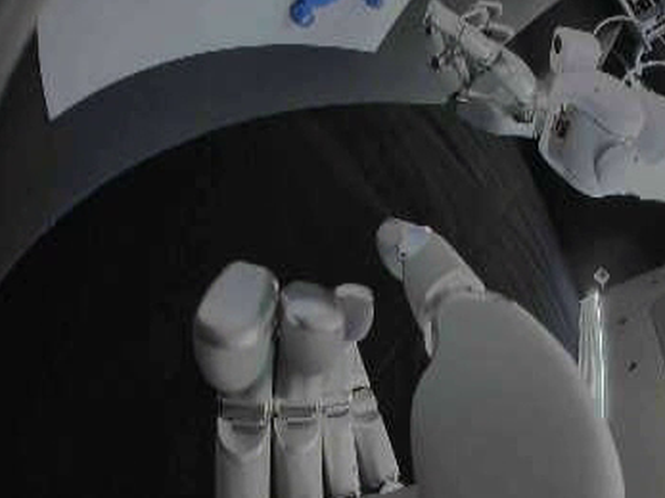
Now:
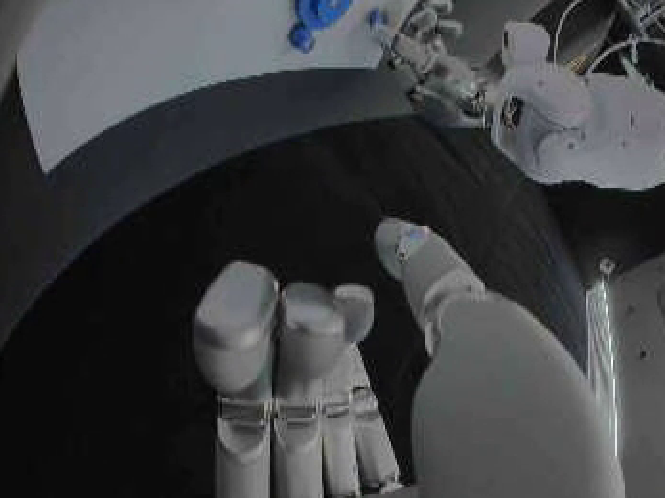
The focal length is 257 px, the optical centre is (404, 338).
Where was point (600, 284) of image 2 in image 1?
[594, 293]
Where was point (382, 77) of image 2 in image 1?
[380, 61]
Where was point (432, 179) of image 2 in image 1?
[430, 173]
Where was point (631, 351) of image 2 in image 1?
[621, 362]
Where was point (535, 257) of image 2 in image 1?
[530, 261]
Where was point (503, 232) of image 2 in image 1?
[499, 233]
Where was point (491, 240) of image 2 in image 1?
[487, 239]
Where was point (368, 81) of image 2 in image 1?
[367, 64]
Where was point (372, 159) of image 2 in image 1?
[371, 148]
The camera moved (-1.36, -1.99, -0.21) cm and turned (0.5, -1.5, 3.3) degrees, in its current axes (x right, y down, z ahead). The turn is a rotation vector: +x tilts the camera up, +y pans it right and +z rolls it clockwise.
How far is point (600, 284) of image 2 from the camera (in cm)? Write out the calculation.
In image 1: (594, 293)
Lens distortion: too large to triangulate
Estimated depth ~ 219.1 cm
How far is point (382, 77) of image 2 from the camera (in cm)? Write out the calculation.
In image 1: (380, 61)
Lens distortion: too large to triangulate
Estimated depth ~ 33.9 cm
